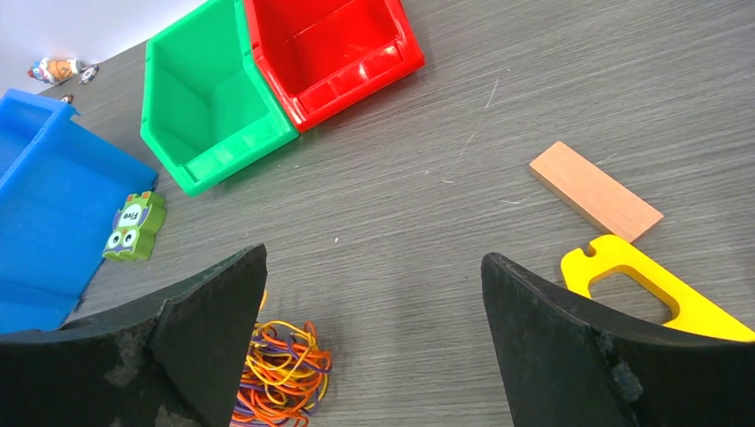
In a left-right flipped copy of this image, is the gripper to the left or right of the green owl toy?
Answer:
Left
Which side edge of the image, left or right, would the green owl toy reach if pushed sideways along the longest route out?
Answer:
Right
